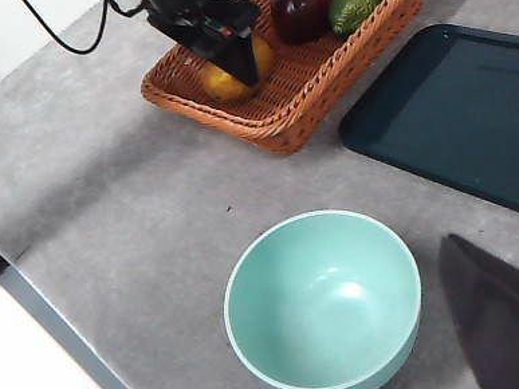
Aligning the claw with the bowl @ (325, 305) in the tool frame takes 0.072 metres to the right and 0.195 metres down.
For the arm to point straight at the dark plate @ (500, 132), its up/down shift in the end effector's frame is 0.111 metres down.
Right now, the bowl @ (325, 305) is 0.305 metres from the gripper tips.
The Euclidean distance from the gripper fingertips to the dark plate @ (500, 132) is 0.401 metres.
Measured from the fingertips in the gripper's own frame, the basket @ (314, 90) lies 0.080 metres to the right, 0.091 metres down and 0.358 metres forward.
